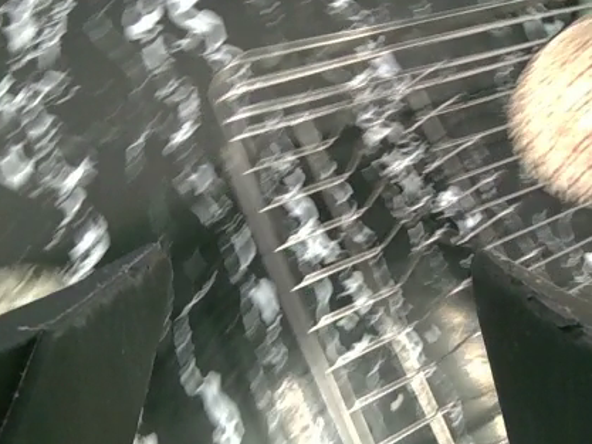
Operator: quick q: the spot at pixel (575, 10) farther from cam than the spot at pixel (78, 162)?
Robot: yes
Operator: Which of the two, the spot at pixel (94, 390) or the spot at pixel (144, 165), is further from the camera?
Robot: the spot at pixel (144, 165)
Operator: Can you measure the spot at pixel (445, 356) to the spot at pixel (575, 10)? Round it.
Robot: 42 centimeters
